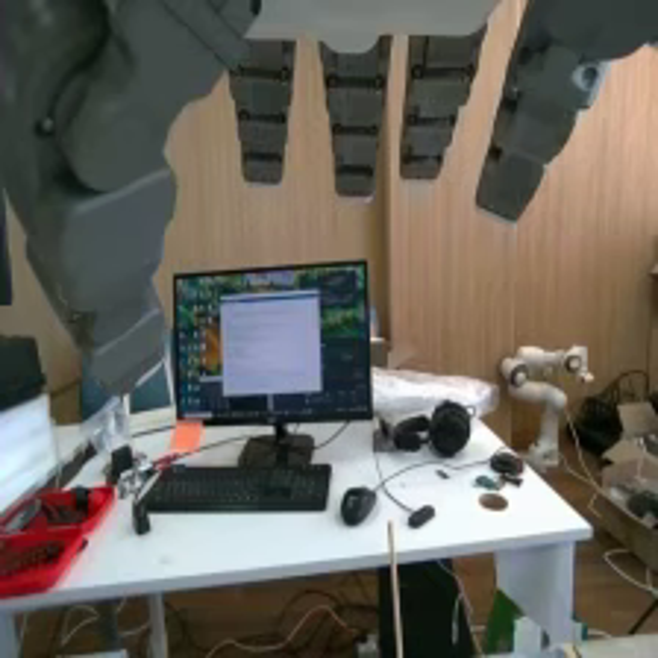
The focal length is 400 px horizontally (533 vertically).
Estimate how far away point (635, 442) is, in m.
2.221
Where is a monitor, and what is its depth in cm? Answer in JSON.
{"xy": [277, 348], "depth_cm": 111.5}
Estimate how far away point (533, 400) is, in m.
2.562
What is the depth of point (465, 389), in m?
1.228
